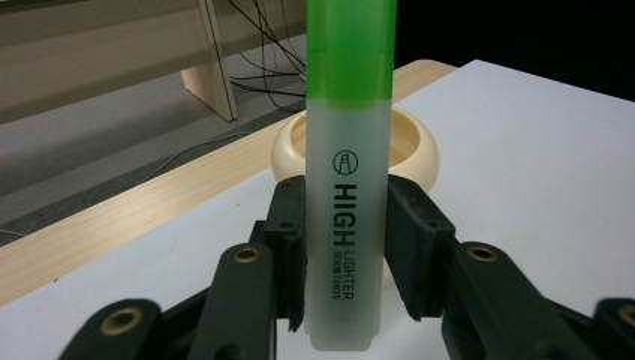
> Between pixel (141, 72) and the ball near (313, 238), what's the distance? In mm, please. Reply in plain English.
There isn't a ball in this view.
> distance from camera to the highlighter near (348, 186)? In mm, please. Reply in plain English.
I'd estimate 91 mm.
